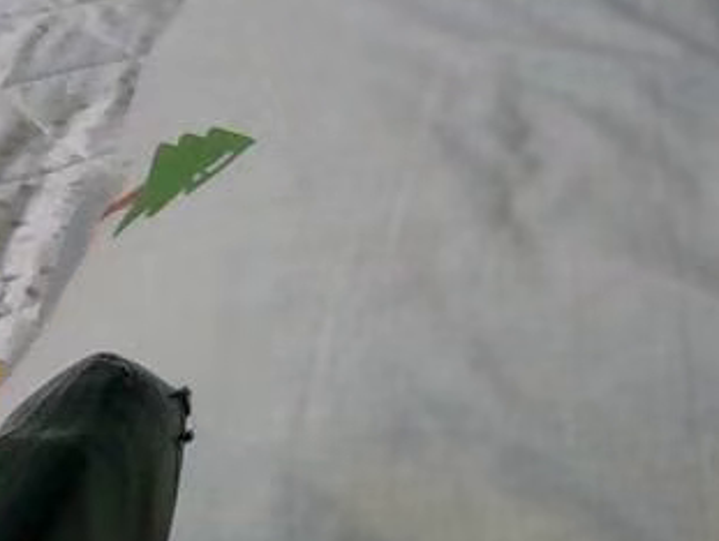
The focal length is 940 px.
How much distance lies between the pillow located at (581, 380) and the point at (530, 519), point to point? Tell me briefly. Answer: My estimate is 3 cm.
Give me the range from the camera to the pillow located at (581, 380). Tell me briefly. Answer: I'd estimate 19 cm.
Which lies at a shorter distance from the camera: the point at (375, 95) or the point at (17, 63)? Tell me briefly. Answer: The nearer one is the point at (375, 95).
